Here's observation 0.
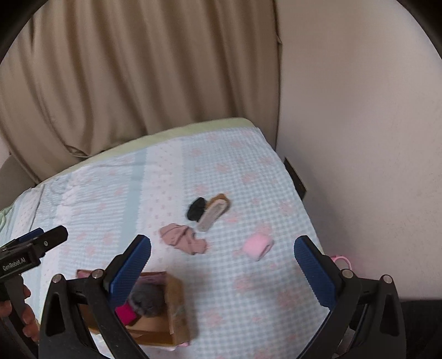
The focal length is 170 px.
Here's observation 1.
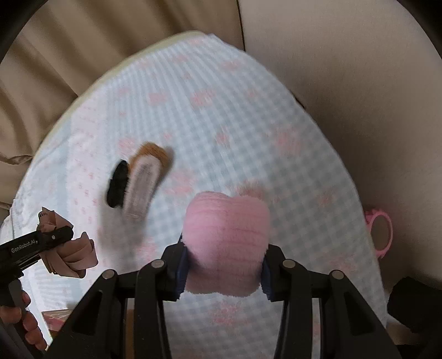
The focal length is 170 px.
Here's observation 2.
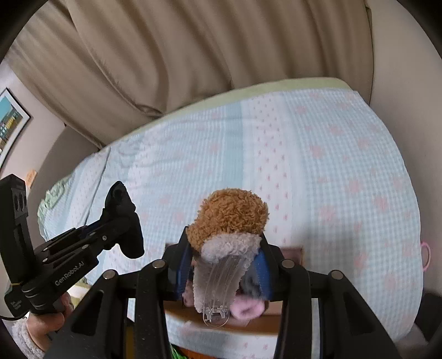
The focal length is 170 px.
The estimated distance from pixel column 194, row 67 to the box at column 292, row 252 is 88 centimetres.
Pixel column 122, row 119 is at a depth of 100 centimetres.
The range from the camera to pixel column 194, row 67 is 70 centimetres.
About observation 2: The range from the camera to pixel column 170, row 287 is 7 centimetres.
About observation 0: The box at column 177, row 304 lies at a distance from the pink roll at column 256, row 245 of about 23 centimetres.
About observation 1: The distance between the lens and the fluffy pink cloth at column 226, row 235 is 9 centimetres.
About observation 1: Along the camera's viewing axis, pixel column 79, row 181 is 31 centimetres out.
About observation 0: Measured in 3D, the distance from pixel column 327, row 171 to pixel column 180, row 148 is 61 centimetres.
